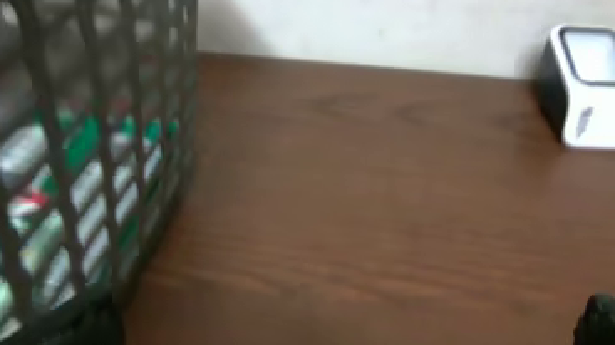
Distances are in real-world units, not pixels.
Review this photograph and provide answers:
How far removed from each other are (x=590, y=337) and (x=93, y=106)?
21.8 cm

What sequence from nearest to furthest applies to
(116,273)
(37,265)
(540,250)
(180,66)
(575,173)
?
(37,265)
(116,273)
(180,66)
(540,250)
(575,173)

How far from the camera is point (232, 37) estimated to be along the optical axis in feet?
2.152

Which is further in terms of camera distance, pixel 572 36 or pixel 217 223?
pixel 572 36

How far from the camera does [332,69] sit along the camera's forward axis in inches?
25.40

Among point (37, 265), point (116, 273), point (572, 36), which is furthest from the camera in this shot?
point (572, 36)

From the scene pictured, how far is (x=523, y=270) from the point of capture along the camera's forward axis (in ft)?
1.342

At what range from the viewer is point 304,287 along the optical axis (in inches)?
15.55

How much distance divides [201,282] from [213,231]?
4.9cm

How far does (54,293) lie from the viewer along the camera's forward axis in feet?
0.834

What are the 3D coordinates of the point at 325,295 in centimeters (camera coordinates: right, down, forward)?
(1.4, 8.5, 39.0)

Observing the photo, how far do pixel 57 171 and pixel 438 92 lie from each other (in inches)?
18.33

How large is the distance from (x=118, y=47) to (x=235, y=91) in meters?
0.346

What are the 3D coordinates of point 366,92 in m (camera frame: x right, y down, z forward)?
(0.067, -0.090, 0.606)

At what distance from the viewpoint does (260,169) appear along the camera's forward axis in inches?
19.60

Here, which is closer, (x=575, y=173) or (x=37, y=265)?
(x=37, y=265)

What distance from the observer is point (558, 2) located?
0.581 m

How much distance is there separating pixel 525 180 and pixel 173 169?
12.25 inches

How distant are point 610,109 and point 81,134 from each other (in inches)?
18.58

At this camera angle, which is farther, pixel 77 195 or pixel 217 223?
pixel 217 223

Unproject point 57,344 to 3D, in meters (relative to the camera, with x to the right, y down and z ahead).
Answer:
(-0.034, 0.023, 0.080)

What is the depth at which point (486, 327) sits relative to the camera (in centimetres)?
36.9

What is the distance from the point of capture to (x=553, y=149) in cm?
53.1
